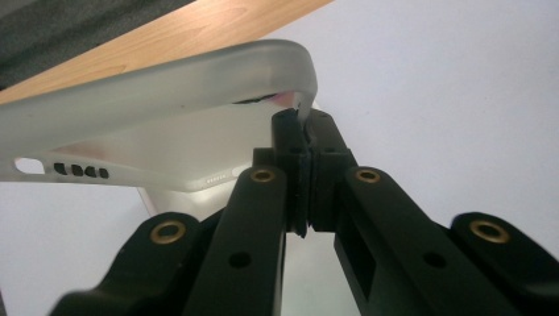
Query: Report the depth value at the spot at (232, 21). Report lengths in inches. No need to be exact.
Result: It's about 12 in away.
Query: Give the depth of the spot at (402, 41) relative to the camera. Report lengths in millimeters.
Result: Approximately 271 mm.
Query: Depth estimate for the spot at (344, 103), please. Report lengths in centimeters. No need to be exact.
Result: Around 25 cm.
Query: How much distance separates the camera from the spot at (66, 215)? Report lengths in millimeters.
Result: I'd say 221 mm.
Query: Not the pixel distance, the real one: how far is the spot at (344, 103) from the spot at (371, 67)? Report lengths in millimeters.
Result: Approximately 46 mm.
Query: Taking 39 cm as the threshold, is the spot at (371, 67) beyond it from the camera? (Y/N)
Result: N
